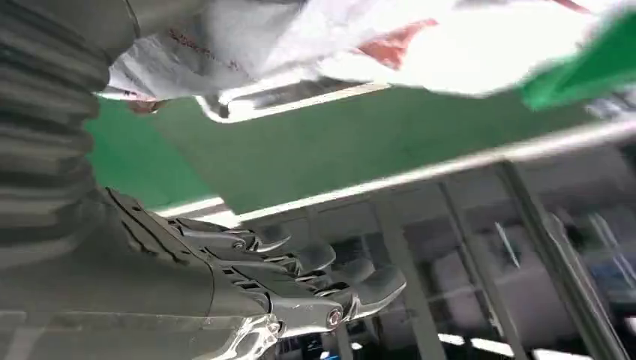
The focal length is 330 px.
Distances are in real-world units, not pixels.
The segment joining point (424,318) and point (410,294) has a length of 0.2 metres.
In camera coordinates, point (371,224) has a depth of 3.0 metres.
The z-distance from the camera to point (410,294) is 2.7 metres.
The z-distance from the camera to point (424,318) is 2.7 metres.
Point (339,235) and point (420,239) sit about 0.7 metres from each other.
The depth of point (420,239) is 2.9 metres.
